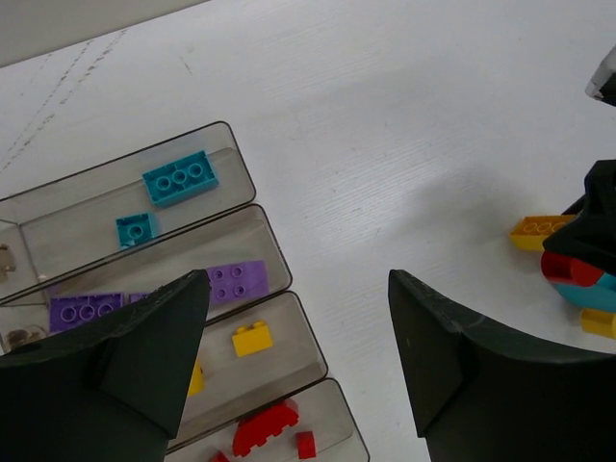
Prompt: If a rail moved the gripper sideways until it reached the purple lego located at (69, 312), would it carry the gripper right or left in the camera image?
Response: left

Prompt: In the camera's view, should the gripper head right or left to get from the purple lego located at (69, 312) to the purple brick located at (238, 281)?
Response: right

